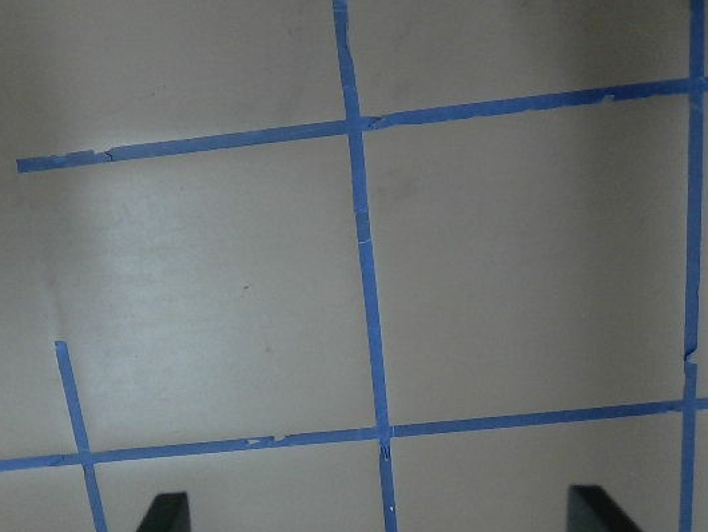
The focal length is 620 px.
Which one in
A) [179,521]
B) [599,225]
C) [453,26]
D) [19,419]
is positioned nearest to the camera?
[179,521]

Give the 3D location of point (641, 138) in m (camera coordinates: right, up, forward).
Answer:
(0.201, 0.089, 0.444)

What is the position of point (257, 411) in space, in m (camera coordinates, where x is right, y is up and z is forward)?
(-0.077, -0.115, 0.490)

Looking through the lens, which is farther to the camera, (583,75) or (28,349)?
(28,349)

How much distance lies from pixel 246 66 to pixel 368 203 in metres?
0.13

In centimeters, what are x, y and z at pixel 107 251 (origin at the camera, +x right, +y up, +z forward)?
(-18.6, 1.1, 46.1)

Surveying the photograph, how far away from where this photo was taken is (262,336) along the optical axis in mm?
476

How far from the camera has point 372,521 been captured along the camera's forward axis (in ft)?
1.68

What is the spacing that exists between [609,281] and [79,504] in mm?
462

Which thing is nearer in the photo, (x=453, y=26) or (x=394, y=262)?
(x=453, y=26)

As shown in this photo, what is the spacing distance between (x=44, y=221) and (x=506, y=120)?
34.5 centimetres

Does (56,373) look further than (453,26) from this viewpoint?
Yes

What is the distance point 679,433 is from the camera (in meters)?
0.49

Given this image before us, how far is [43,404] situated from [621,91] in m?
0.49

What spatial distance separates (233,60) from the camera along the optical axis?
43.2 centimetres

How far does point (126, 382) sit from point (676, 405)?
43.1 centimetres

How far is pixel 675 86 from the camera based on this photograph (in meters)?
0.44

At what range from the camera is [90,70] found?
1.421 ft

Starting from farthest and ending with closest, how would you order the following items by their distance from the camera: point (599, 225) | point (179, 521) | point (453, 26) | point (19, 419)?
point (19, 419), point (599, 225), point (453, 26), point (179, 521)

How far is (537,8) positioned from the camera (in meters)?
0.42

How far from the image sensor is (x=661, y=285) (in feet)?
1.53

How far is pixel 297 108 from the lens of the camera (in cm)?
43.9
